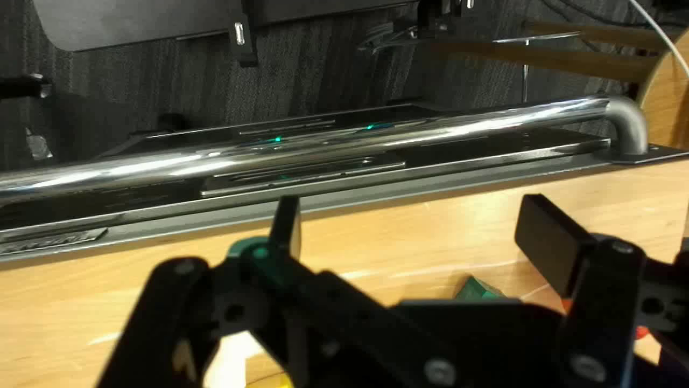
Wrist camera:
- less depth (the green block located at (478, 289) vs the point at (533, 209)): The point at (533, 209).
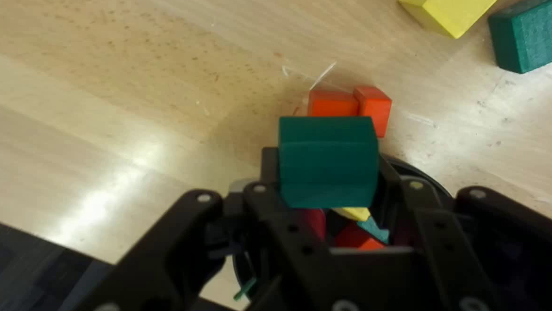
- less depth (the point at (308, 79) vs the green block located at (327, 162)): The green block located at (327, 162).
